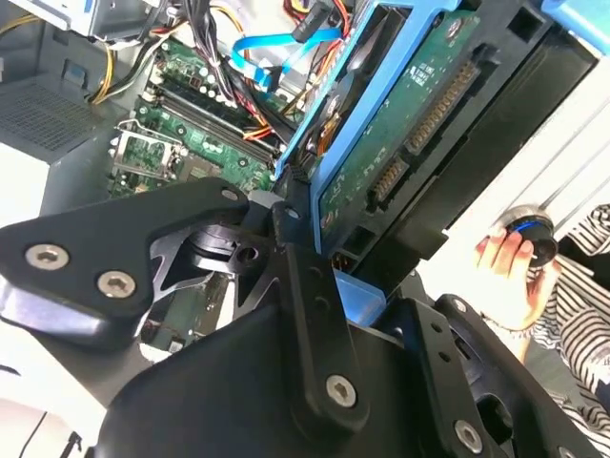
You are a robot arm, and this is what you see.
**Question:** Pixel (x=257, y=204) and pixel (x=318, y=69): which of them is farther from the lens?
**Answer:** pixel (x=318, y=69)

**Question:** Pixel (x=300, y=237) and pixel (x=186, y=343): which of them is farther from the lens?
**Answer:** pixel (x=186, y=343)

**Question:** Pixel (x=417, y=210) and pixel (x=506, y=295): which of them is farther from the lens?
**Answer:** pixel (x=506, y=295)

**Question:** Where along the depth axis is pixel (x=213, y=241), counting from the camera? Answer in millimeters.
**Answer:** 104mm

**Question:** How far would I have to move to get from pixel (x=506, y=295) to pixel (x=257, y=204) in a straight line? Answer in millimeters.
**Answer:** 446mm

